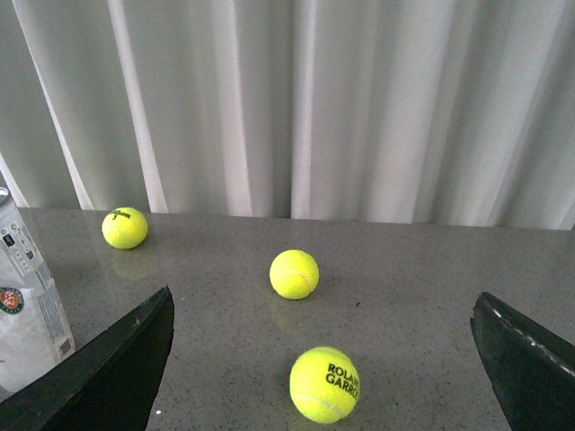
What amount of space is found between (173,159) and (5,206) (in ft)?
1.29

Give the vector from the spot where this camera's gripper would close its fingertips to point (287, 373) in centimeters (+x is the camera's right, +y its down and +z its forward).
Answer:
(-0.9, 14.9, 29.7)

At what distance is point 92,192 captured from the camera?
0.70 m

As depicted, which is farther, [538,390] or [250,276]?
[250,276]

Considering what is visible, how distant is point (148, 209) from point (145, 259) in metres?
0.19

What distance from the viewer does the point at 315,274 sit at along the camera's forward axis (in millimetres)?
491

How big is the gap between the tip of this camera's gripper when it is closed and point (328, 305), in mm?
408

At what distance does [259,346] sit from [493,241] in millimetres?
469

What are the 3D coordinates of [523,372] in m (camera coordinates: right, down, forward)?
(0.053, 0.035, 0.080)

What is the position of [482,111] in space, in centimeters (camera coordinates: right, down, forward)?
(32.8, -18.3, 59.9)

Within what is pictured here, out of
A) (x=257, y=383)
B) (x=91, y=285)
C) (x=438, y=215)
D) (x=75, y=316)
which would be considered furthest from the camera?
(x=438, y=215)

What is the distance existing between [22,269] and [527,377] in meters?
0.36

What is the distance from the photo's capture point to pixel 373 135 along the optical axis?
63.3 cm

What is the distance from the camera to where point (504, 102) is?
0.57m

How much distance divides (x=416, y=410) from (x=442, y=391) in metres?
0.04

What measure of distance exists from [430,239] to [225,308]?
389 mm

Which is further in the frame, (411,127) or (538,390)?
(411,127)

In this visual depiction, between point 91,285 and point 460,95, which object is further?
point 460,95

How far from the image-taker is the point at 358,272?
0.56 metres

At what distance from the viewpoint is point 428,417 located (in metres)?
0.35

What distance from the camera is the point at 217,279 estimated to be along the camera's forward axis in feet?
1.77

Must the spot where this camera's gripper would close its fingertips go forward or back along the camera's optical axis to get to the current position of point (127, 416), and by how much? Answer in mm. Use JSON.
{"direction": "back", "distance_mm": 22}

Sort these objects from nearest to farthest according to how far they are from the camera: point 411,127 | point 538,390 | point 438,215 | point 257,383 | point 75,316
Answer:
point 538,390, point 257,383, point 75,316, point 411,127, point 438,215

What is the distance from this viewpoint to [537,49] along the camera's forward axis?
1.695 feet

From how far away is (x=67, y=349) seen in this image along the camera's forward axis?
372mm

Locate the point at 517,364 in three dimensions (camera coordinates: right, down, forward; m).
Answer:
(0.053, 0.033, 0.082)

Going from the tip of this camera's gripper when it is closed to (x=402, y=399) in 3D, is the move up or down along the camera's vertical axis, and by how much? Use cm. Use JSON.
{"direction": "down", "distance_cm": 16.6}
